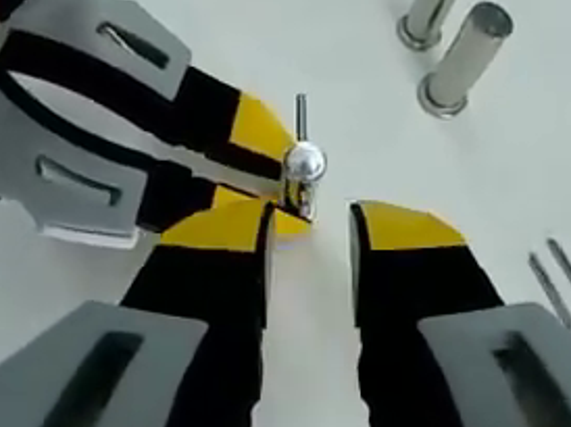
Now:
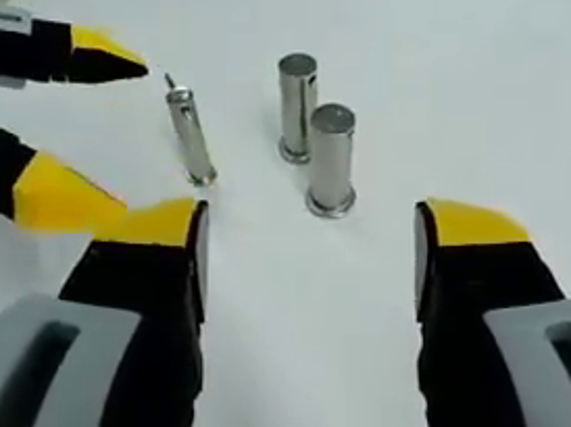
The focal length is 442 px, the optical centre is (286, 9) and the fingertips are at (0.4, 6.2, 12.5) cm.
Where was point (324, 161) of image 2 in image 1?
[456, 58]
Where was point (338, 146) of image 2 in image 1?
[482, 49]
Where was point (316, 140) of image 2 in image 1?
[459, 35]
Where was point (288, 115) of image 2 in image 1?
out of view
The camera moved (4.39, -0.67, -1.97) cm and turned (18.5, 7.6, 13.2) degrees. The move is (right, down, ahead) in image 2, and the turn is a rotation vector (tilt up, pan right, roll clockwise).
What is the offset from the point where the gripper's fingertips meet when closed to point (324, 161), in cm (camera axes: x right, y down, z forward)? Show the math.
In image 1: (456, 58)
Lens distortion: too large to triangulate
Depth by eye ~ 19.2 cm
Right of the camera ~ 1.7 cm
Down from the camera ~ 6.9 cm
Offset = (right, down, depth) - fingertips = (1.7, 6.9, 19.2) - (0.4, 6.2, 12.5) = (1.3, 0.7, 6.7) cm
Is that point where the fingertips would close? no
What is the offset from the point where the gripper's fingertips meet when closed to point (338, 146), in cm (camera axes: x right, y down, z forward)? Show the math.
In image 1: (482, 49)
Lens distortion: too large to triangulate
Depth by eye ~ 18.4 cm
Right of the camera ~ 2.3 cm
Down from the camera ~ 6.0 cm
Offset = (right, down, depth) - fingertips = (2.3, 6.0, 18.4) - (0.4, 6.2, 12.5) = (1.9, -0.2, 5.9) cm
Is that point where the fingertips would close? no
